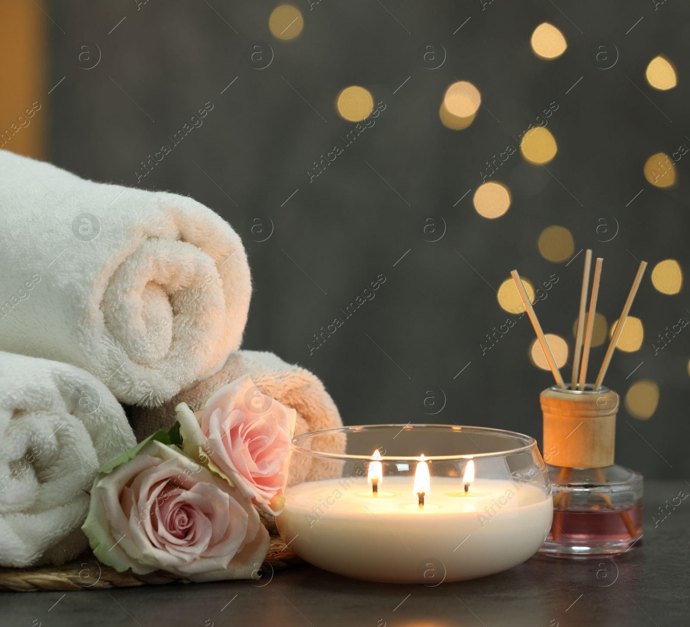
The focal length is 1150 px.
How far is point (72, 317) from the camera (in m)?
0.642
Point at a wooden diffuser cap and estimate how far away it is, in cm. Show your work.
Location: (579, 427)
Edge pixels: (572, 390), (587, 468)
Size in pixels = sqrt((587 - 572)^2 + (468 - 390)^2) = 79 px
Actual size: about 4.9 cm
Distance from the camera = focal length * actual size / size in pixels = 1150 * 4.9 / 79 = 71.3 cm
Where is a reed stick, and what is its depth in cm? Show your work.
Location: (581, 318)
Edge pixels: (572, 389), (589, 248)
Size in pixels = sqrt((589 - 572)^2 + (389 - 248)^2) = 142 px
Actual size: about 9.0 cm
Distance from the camera = focal length * actual size / size in pixels = 1150 * 9.0 / 142 = 72.9 cm
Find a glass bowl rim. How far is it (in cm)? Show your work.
Location: (414, 458)
Edge pixels: (292, 441), (536, 441)
Size in pixels = 536 - 292 = 244 px
Actual size: about 13.7 cm
Distance from the camera = focal length * actual size / size in pixels = 1150 * 13.7 / 244 = 64.6 cm
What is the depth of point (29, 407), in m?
0.622
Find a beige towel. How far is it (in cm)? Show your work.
Location: (273, 385)
Edge pixels: (133, 408), (341, 423)
Size in pixels = sqrt((341 - 133)^2 + (423 - 408)^2) = 209 px
Actual size: about 13.1 cm
Distance from the camera = focal length * actual size / size in pixels = 1150 * 13.1 / 209 = 72.1 cm
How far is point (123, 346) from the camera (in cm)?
65.5
